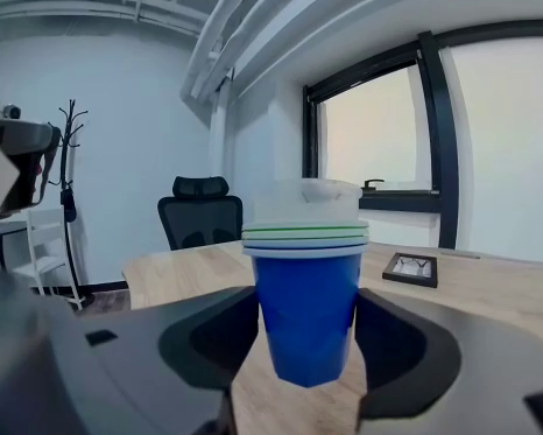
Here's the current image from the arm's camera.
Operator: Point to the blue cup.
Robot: [308, 306]
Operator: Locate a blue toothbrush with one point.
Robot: No blue toothbrush in view
